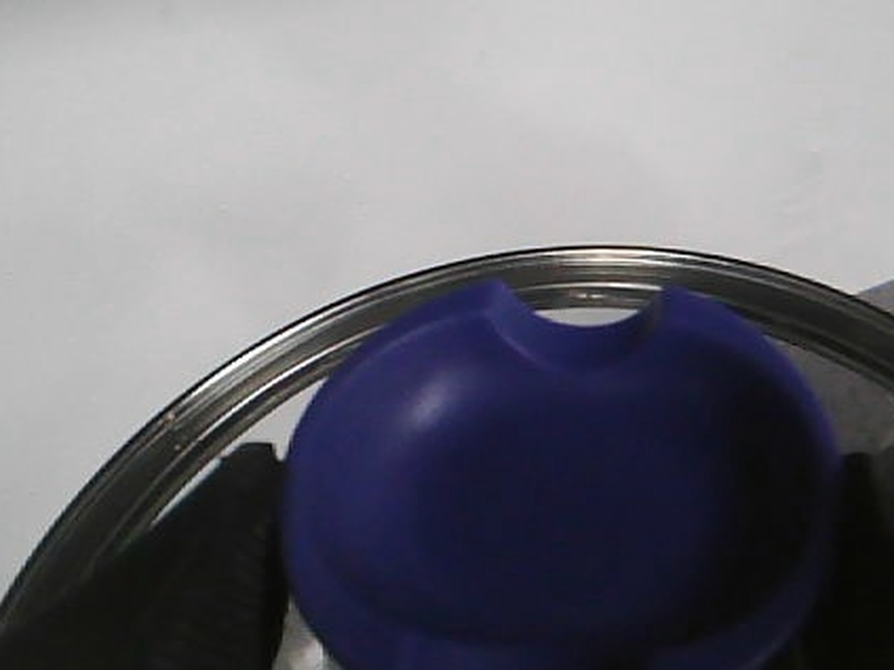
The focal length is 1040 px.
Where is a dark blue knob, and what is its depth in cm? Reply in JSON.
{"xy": [566, 523], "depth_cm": 11.6}
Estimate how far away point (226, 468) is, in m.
0.10
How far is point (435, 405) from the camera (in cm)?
12.6
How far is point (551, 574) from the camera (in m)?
0.11
